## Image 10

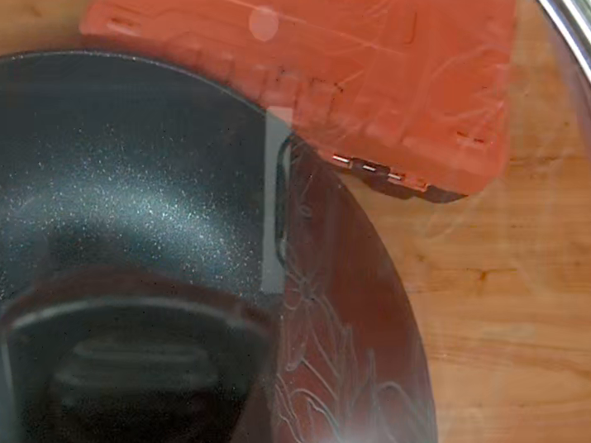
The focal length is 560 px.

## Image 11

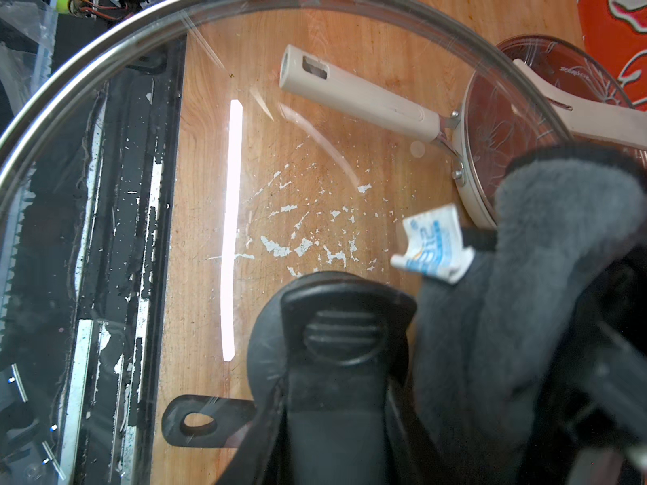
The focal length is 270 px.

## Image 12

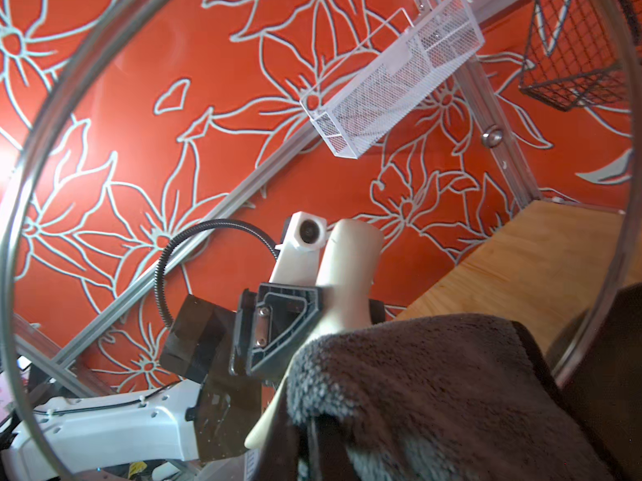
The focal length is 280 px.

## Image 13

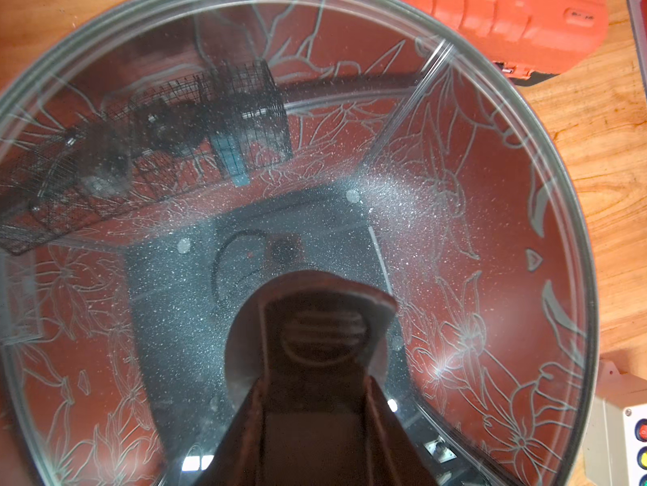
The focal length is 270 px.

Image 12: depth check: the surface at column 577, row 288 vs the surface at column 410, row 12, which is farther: It would be the surface at column 410, row 12.
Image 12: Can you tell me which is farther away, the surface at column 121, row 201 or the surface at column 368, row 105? The surface at column 121, row 201 is farther.
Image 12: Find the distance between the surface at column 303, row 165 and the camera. 58.0 centimetres from the camera.
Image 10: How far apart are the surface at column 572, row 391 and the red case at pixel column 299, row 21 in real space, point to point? That's roughly 27.0 centimetres.
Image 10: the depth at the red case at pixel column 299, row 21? That's 36.1 centimetres.
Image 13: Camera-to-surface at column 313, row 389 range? Around 7.7 centimetres.
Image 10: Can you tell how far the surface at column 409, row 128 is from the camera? I'd say 36.1 centimetres.
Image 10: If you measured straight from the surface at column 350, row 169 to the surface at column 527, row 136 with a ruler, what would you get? Looks like 15.6 centimetres.
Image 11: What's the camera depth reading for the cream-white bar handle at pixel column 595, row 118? I'd estimate 27.0 centimetres.
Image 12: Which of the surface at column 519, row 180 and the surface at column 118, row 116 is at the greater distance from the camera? That would be the surface at column 519, row 180.
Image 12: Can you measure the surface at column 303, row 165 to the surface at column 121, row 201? Close to 37.1 centimetres.
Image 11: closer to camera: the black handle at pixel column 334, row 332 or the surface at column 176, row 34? I'd say the black handle at pixel column 334, row 332.
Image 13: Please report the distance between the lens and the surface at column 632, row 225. Around 26.2 centimetres.
